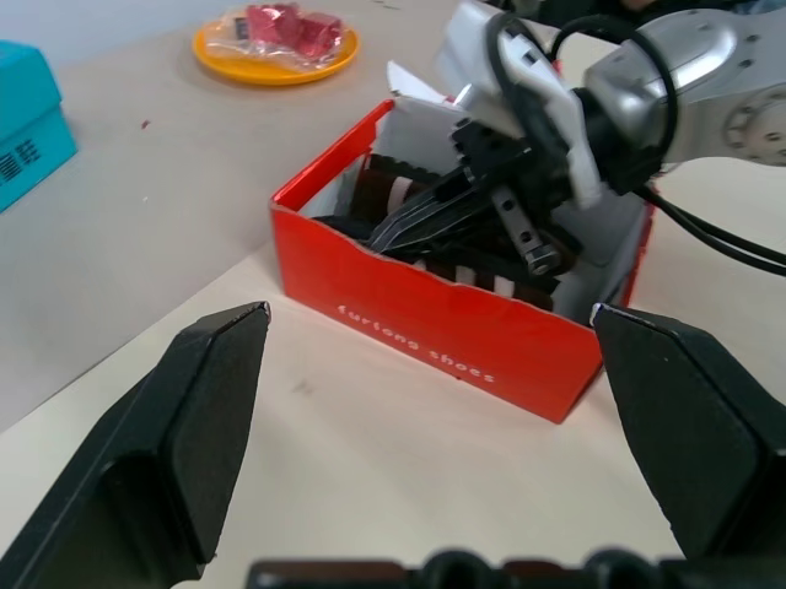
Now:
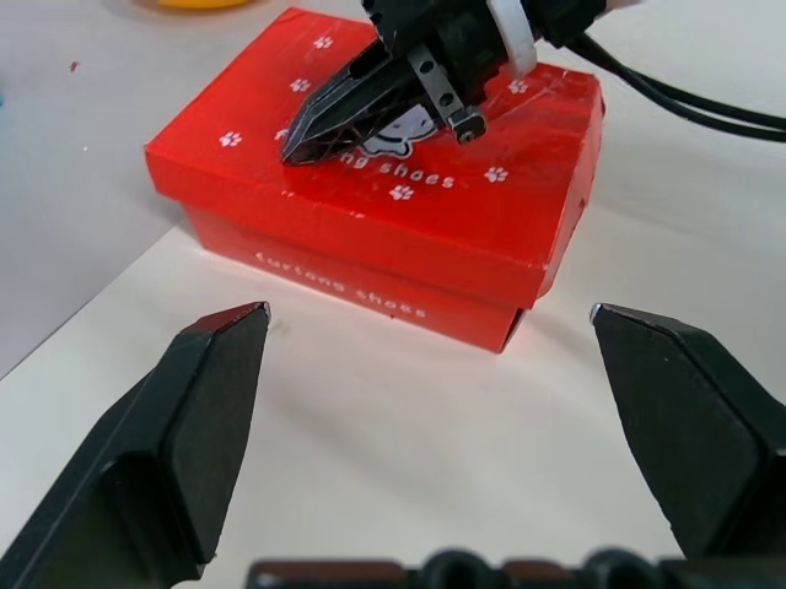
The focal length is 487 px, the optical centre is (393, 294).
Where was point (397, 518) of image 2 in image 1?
hidden
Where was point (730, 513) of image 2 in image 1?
on the gripper
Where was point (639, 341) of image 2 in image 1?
on the gripper
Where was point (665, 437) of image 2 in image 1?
on the gripper
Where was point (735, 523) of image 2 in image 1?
on the gripper
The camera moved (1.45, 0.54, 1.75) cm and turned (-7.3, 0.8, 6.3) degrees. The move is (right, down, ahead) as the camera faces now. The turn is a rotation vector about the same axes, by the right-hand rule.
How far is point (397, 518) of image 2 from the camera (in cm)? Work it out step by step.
Match in image 1: hidden, so can't triangulate
Estimated depth ≈ 20.8 cm
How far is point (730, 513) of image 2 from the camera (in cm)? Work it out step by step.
Match in image 1: it moves with the camera, so can't triangulate
Estimated depth ≈ 6.5 cm
